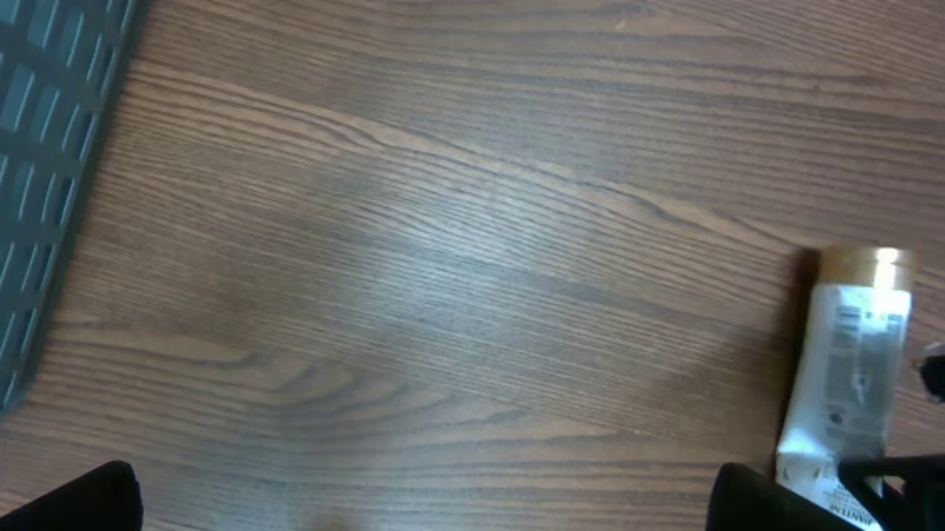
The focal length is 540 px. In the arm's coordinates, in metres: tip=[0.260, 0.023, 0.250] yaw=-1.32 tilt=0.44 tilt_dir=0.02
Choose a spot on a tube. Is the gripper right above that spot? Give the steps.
Tube: at (845, 384)
Going straight down, the gripper lands at: (371, 344)
Offset right in the picture ~ 0.301 m
Offset up in the picture ~ -0.025 m
Picture right, in the arm's axes = (cos(yaw), sin(yaw)) = (cos(-1.32), sin(-1.32)) = (0.248, -0.969)
Picture up, in the arm's axes = (-sin(yaw), cos(yaw)) = (0.969, 0.248)
Move = offset right * picture right + offset up * picture up = 0.301 * (0.248, -0.969) + (-0.025) * (0.969, 0.248) = (0.050, -0.298) m
Target = tip + move = (0.260, 0.023) + (0.050, -0.298) = (0.310, -0.275) m
Length of the move = sqrt(0.050**2 + (-0.298)**2) = 0.302 m
Lined up (within 0.02 m)? 0.302 >= 0.02, so no
